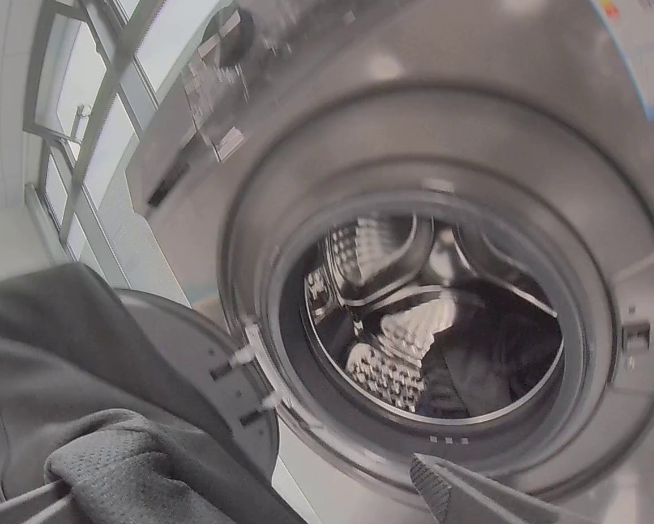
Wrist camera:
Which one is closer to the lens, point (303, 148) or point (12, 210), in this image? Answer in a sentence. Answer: For point (303, 148) versus point (12, 210), closer to the camera is point (303, 148).
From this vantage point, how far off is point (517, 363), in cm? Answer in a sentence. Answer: The range from the camera to point (517, 363) is 32.7 centimeters.
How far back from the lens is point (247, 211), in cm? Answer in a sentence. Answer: The camera sees point (247, 211) at a depth of 28.8 centimeters.
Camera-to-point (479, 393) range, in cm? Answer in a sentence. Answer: Measured from the camera, point (479, 393) is 33.1 centimeters away.
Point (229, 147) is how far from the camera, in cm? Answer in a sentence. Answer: From the lens, point (229, 147) is about 26.0 centimeters away.
